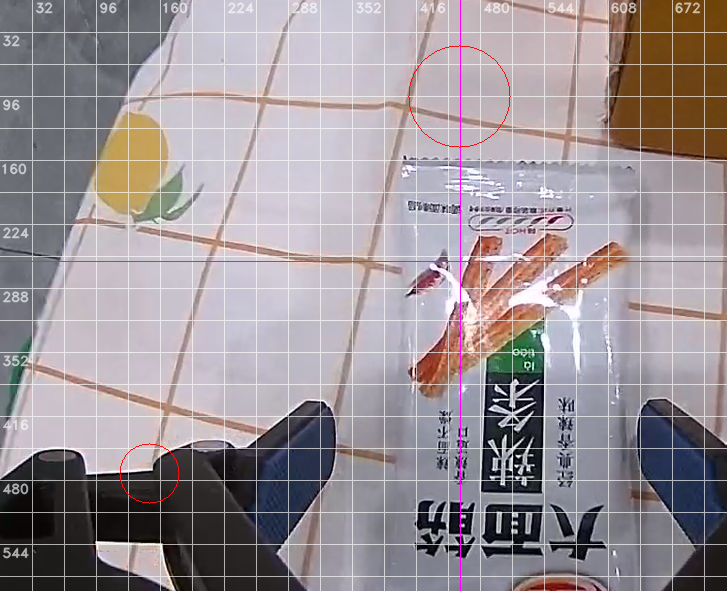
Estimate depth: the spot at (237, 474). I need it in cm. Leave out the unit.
10.6
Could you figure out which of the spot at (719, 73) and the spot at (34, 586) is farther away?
spot at (719, 73)
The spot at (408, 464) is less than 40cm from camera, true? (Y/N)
Y
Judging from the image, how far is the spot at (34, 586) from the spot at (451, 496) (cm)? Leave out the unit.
10.9
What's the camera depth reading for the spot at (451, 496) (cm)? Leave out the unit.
15.7
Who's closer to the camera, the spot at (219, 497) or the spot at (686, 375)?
spot at (219, 497)
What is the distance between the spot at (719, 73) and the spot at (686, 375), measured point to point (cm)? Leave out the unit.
7.7
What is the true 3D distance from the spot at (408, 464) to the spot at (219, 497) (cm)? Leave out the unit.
7.9
